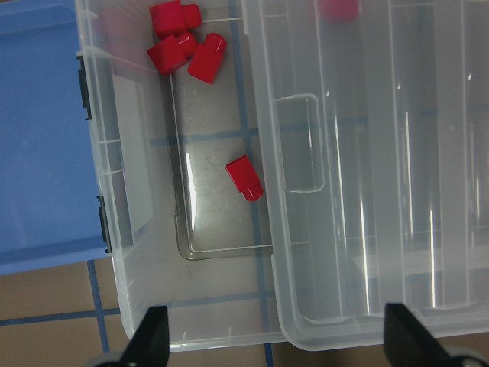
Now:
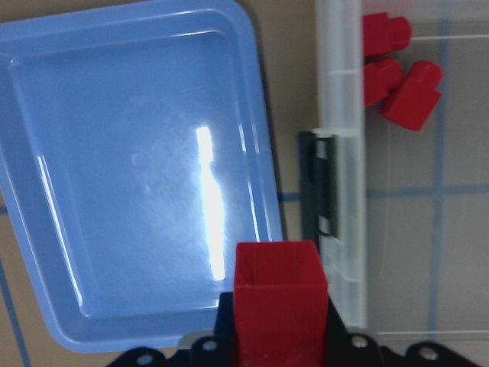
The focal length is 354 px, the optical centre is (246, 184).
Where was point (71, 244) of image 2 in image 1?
out of view
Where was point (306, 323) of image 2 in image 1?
moved
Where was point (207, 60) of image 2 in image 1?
[65, 39]
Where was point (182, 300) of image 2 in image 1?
[59, 231]
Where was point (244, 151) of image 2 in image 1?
hidden
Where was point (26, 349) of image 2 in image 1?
out of view
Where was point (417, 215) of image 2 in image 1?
[234, 153]
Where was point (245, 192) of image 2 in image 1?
hidden
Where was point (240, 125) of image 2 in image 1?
hidden
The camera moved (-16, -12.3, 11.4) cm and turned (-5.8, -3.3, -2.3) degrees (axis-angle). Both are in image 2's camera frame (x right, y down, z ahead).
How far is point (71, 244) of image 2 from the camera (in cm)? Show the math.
In image 1: out of view, so can't triangulate
Depth by eye ≈ 38.4 cm
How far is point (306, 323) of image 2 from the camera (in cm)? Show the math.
In image 1: it moved, so can't triangulate
Depth by eye ≈ 11.8 cm
